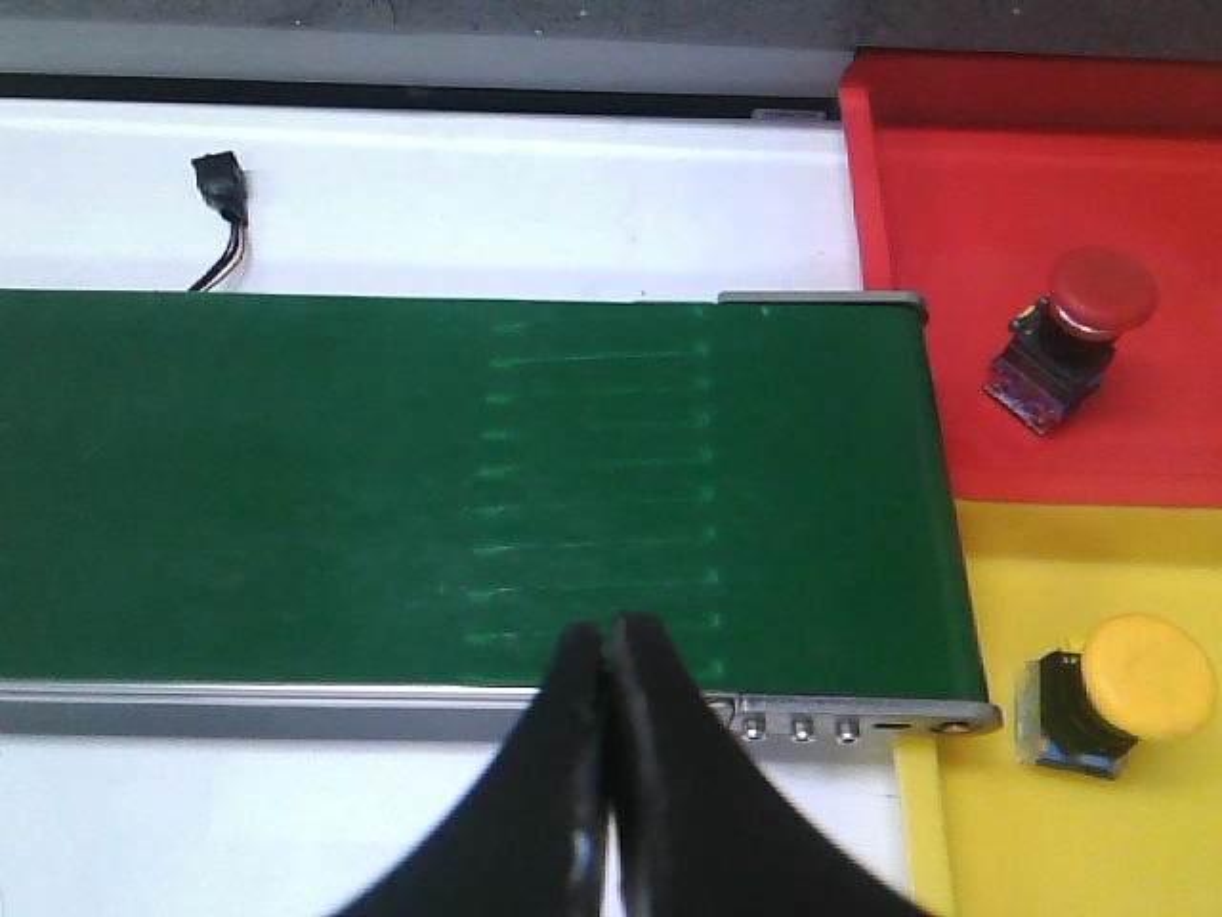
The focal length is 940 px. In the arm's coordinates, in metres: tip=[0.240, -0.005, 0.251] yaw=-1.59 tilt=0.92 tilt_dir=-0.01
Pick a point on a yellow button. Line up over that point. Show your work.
Yellow button: pixel (1152, 682)
Spot straight below the gripper: (644, 910)
Offset right in the image ≈ 0.150 m
Offset up in the image ≈ 0.050 m
Image right, in the arm's axes = (cos(yaw), sin(yaw)) = (cos(-1.59), sin(-1.59)) = (-0.019, -1.000)
Image up, in the arm's axes = (-sin(yaw), cos(yaw)) = (1.000, -0.019)
Move = offset right × image right + offset up × image up = 0.150 × (-0.019, -1.000) + 0.050 × (1.000, -0.019) = (0.047, -0.151) m
Goal = tip + move = (0.240, -0.005) + (0.047, -0.151) = (0.287, -0.156) m
Length of the move = √(0.047² + (-0.151)²) = 0.158 m
Lined up already (within 0.02 m)? 0.158 ≥ 0.02, so no
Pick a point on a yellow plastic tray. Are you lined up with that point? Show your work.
Yellow plastic tray: pixel (1007, 835)
Spot straight below the gripper: (644, 910)
Offset right in the image ≈ 0.127 m
Offset up in the image ≈ 0.021 m
Image right, in the arm's axes = (cos(yaw), sin(yaw)) = (cos(-1.59), sin(-1.59)) = (-0.019, -1.000)
Image up, in the arm's axes = (-sin(yaw), cos(yaw)) = (1.000, -0.019)
Move = offset right × image right + offset up × image up = 0.127 × (-0.019, -1.000) + 0.021 × (1.000, -0.019) = (0.019, -0.127) m
Goal = tip + move = (0.240, -0.005) + (0.019, -0.127) = (0.259, -0.132) m
Length of the move = √(0.019² + (-0.127)²) = 0.128 m
Lined up (within 0.02 m)? 0.128 ≥ 0.02, so no
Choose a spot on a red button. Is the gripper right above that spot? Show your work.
Red button: pixel (1104, 295)
Spot straight below the gripper: (644, 910)
Offset right in the image ≈ 0.176 m
Offset up in the image ≈ 0.191 m
Image right, in the arm's axes = (cos(yaw), sin(yaw)) = (cos(-1.59), sin(-1.59)) = (-0.019, -1.000)
Image up, in the arm's axes = (-sin(yaw), cos(yaw)) = (1.000, -0.019)
Move = offset right × image right + offset up × image up = 0.176 × (-0.019, -1.000) + 0.191 × (1.000, -0.019) = (0.188, -0.180) m
Goal = tip + move = (0.240, -0.005) + (0.188, -0.180) = (0.428, -0.185) m
Length of the move = √(0.188² + (-0.180)²) = 0.260 m
Lined up (within 0.02 m)? 0.260 ≥ 0.02, so no
